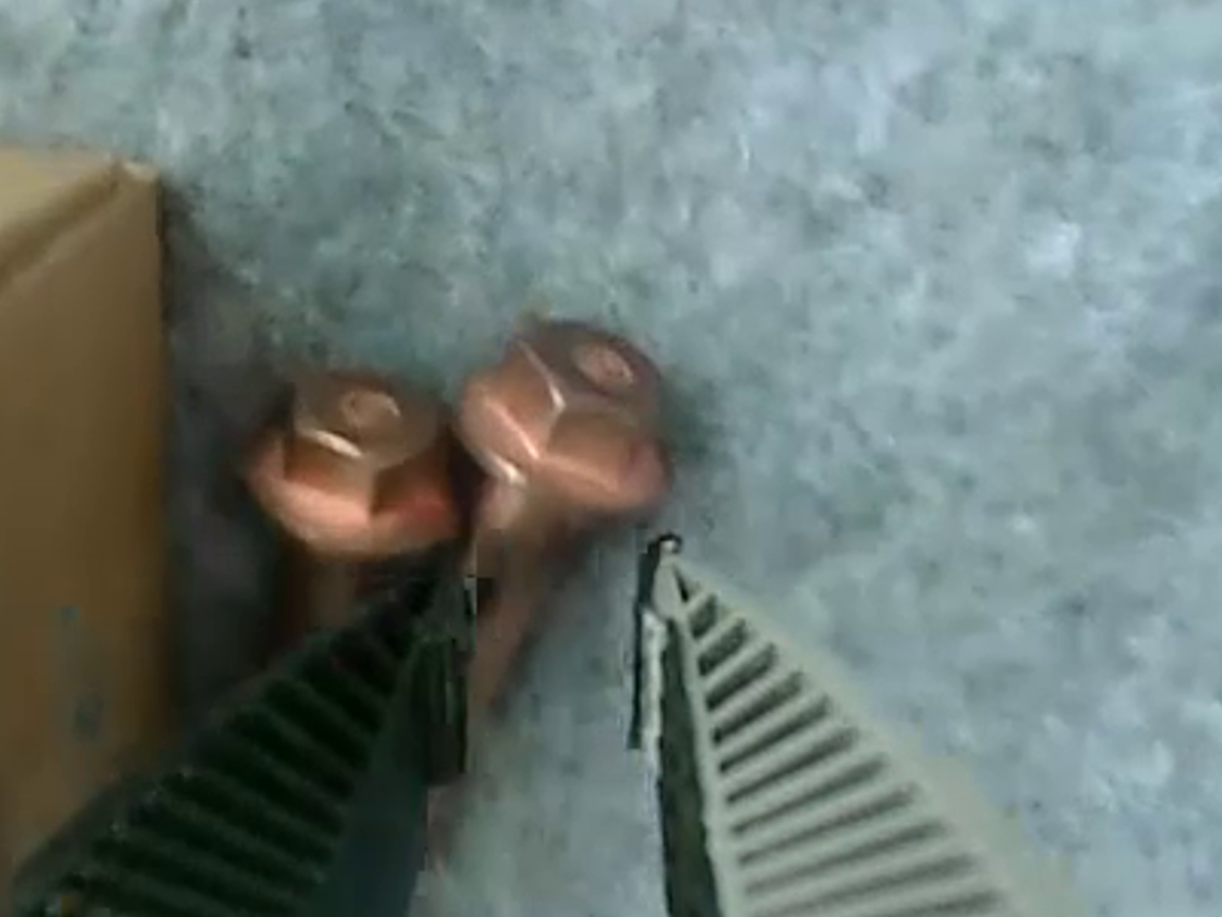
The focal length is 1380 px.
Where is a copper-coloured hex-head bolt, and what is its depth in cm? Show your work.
Position in the image: (349, 472)
Edges: (332, 370), (374, 592)
Size in the image = sqrt((374 - 332)^2 + (592 - 370)^2) = 226 px
Real size ≈ 2.0 cm
Depth = focal length * real size / size in the image = 1380 * 2.0 / 226 = 12.2 cm
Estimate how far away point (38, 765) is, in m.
0.104
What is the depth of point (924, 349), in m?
0.126
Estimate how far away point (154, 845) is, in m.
0.092
